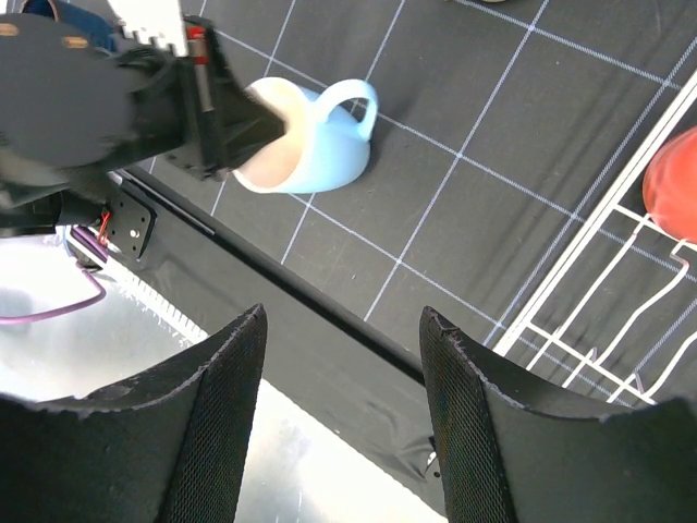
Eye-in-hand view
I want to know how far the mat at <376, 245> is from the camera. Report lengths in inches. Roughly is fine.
Close to 16in.
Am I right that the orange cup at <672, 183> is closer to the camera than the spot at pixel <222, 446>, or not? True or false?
False.
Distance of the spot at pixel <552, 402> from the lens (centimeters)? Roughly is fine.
Estimated at 7cm.
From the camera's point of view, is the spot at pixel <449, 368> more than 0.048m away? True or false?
True.
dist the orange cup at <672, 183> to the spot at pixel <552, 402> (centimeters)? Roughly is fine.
Around 26cm.
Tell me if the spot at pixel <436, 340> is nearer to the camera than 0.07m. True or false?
False.
